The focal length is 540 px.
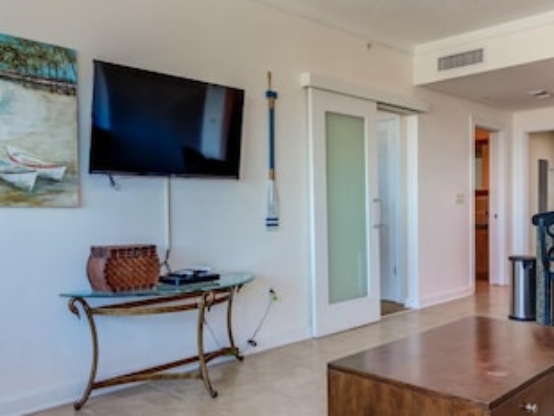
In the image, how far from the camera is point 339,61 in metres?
4.77

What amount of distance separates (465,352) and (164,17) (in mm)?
2796

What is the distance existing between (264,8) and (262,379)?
2731 mm

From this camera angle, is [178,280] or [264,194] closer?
[178,280]

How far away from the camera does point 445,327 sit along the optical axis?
259 centimetres

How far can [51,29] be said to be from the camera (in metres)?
3.13

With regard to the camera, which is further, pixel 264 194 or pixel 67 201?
pixel 264 194

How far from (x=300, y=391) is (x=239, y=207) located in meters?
1.42

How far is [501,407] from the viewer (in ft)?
5.29

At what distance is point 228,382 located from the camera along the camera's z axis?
3420 mm

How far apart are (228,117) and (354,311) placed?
6.96 ft

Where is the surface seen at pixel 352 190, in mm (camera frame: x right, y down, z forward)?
(695, -151, 4854)

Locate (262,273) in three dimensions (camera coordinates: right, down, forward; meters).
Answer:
(-0.10, 0.50, 4.12)

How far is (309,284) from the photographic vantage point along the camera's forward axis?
175 inches

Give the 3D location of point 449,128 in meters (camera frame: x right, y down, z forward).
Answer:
(1.95, -0.90, 5.97)

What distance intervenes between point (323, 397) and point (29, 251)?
182 centimetres

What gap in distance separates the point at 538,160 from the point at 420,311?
11.1 ft

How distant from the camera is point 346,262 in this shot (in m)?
4.81

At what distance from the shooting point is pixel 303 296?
4.42 meters

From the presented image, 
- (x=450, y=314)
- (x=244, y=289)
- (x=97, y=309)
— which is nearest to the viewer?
(x=97, y=309)

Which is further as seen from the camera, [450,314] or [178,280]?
[450,314]

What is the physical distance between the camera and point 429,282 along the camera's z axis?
5.70 m

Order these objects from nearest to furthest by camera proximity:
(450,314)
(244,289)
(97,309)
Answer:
1. (97,309)
2. (244,289)
3. (450,314)
